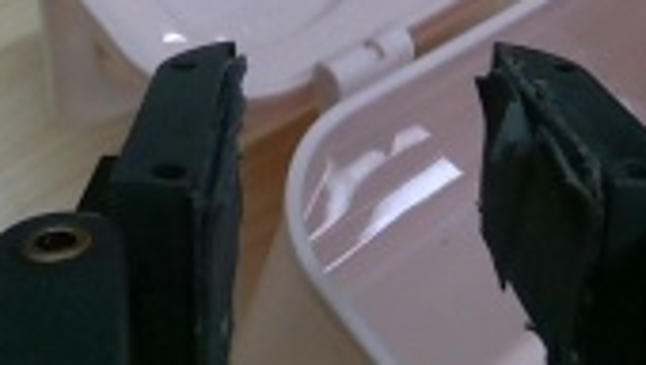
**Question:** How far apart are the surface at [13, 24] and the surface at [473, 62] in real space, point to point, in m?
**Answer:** 0.188 meters.

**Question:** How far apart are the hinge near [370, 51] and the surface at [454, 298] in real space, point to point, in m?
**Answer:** 0.142 meters.

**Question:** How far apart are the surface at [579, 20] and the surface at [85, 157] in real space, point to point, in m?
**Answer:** 0.164 meters.

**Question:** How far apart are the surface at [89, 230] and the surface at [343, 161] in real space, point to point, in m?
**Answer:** 0.103 meters.

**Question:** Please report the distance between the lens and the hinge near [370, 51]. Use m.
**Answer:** 0.157 meters.

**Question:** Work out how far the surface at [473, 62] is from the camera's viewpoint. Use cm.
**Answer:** 18.0 centimeters.

